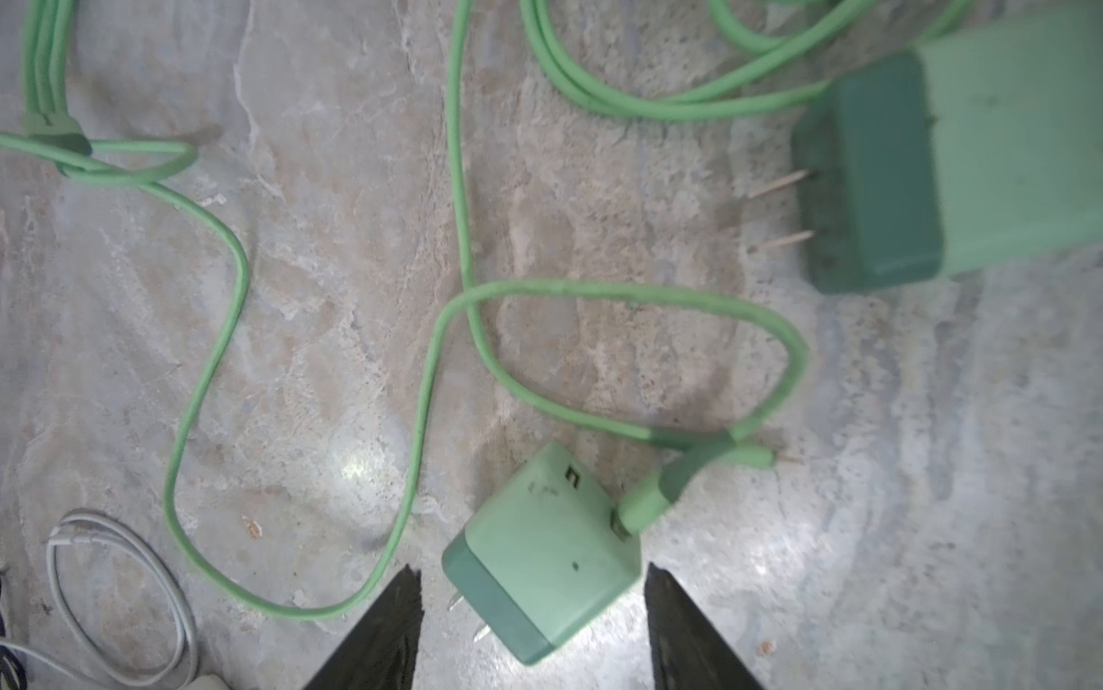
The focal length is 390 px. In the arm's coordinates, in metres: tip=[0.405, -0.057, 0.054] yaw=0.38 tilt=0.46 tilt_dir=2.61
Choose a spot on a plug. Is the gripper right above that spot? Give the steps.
Plug: pixel (546, 556)
Where the gripper would land: (536, 571)
Error right in the picture ≈ 0.002 m
Error up in the picture ≈ 0.003 m
Picture right, in the arm's axes = (cos(yaw), sin(yaw)) = (cos(0.38), sin(0.38)) = (0.929, 0.371)
Picture up, in the arm's axes = (-sin(yaw), cos(yaw)) = (-0.371, 0.929)
Move = error right · picture right + error up · picture up = 0.002 · (0.929, 0.371) + 0.003 · (-0.371, 0.929) = (0.001, 0.004) m
Target = tip + move = (0.405, -0.057) + (0.001, 0.004) = (0.406, -0.053) m
Length of the move = √(0.001² + 0.004²) = 0.004 m
Lined up (within 0.02 m)? 0.004 < 0.02, so yes
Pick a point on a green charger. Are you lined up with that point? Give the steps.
Green charger: pixel (948, 147)
Where the gripper would land: (536, 571)
Error right in the picture ≈ 0.079 m
Error up in the picture ≈ 0.091 m
Picture right, in the arm's axes = (cos(yaw), sin(yaw)) = (cos(0.38), sin(0.38)) = (0.929, 0.371)
Picture up, in the arm's axes = (-sin(yaw), cos(yaw)) = (-0.371, 0.929)
Move = error right · picture right + error up · picture up = 0.079 · (0.929, 0.371) + 0.091 · (-0.371, 0.929) = (0.040, 0.114) m
Target = tip + move = (0.405, -0.057) + (0.040, 0.114) = (0.445, 0.057) m
Length of the move = √(0.040² + 0.114²) = 0.121 m
Lined up (within 0.02 m)? 0.121 ≥ 0.02, so no
